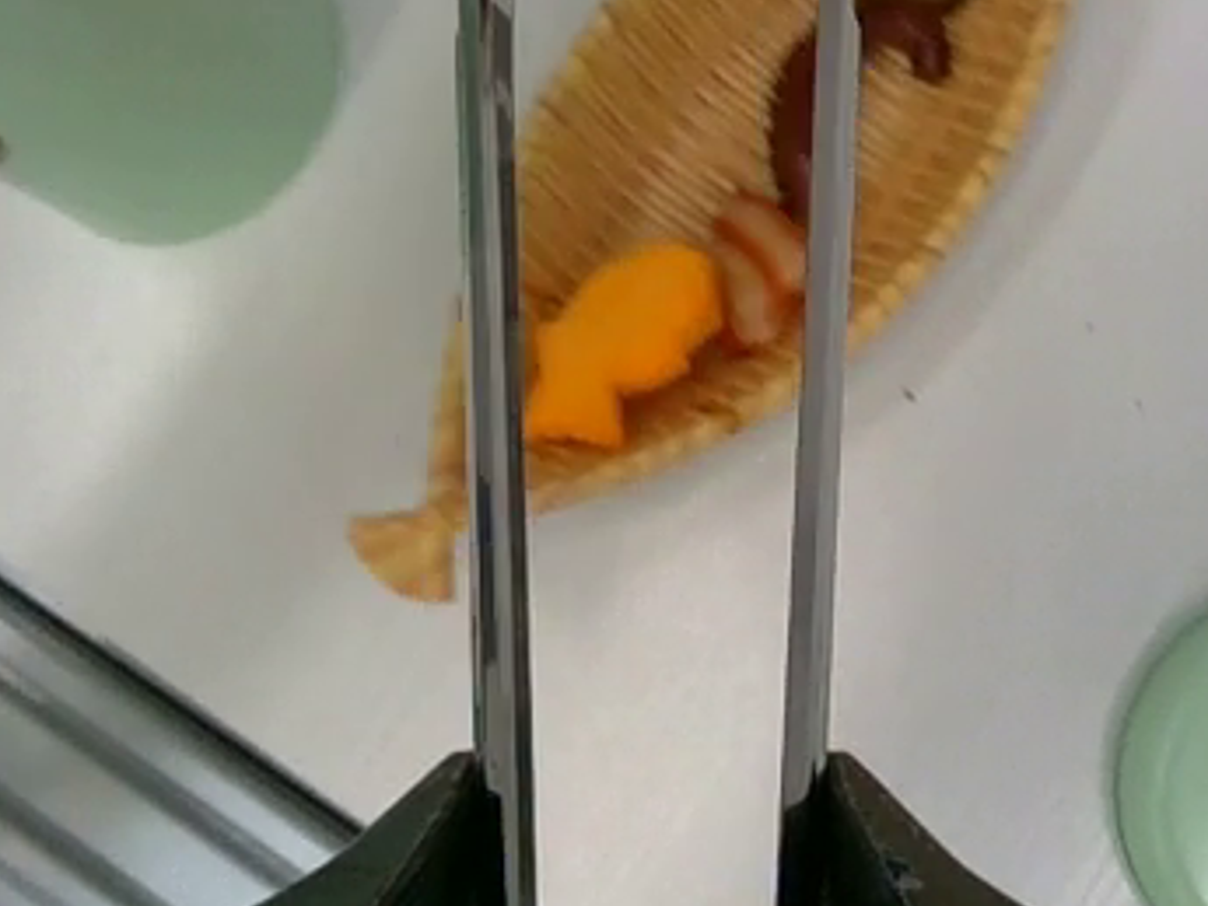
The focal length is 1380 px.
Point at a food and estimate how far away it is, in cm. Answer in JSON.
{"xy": [646, 313], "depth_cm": 33.9}
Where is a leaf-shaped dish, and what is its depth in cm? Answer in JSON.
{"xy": [646, 134], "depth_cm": 36.2}
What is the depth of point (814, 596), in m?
0.361
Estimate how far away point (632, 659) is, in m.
0.370
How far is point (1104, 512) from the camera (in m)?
0.354
